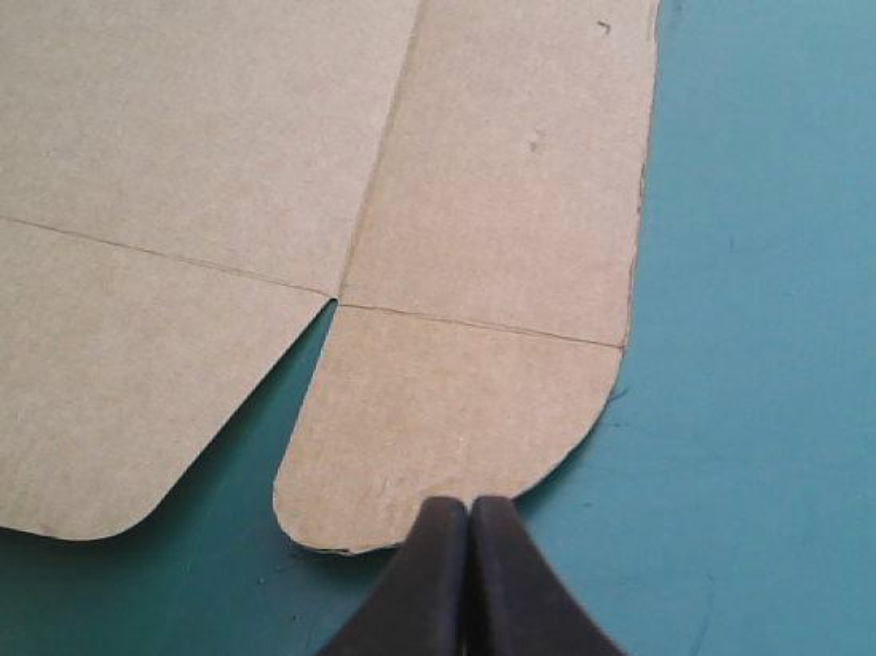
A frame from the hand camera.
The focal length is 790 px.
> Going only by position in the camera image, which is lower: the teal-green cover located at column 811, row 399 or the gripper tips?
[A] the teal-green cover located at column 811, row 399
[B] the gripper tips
B
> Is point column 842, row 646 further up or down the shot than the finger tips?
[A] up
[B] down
B
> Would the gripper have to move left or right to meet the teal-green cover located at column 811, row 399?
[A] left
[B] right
B
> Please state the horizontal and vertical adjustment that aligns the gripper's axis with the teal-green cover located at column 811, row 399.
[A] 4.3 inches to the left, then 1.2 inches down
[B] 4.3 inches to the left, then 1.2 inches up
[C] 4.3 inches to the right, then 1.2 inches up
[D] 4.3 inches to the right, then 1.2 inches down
D
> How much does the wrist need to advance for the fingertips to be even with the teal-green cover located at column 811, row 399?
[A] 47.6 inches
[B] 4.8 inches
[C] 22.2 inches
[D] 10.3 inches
B
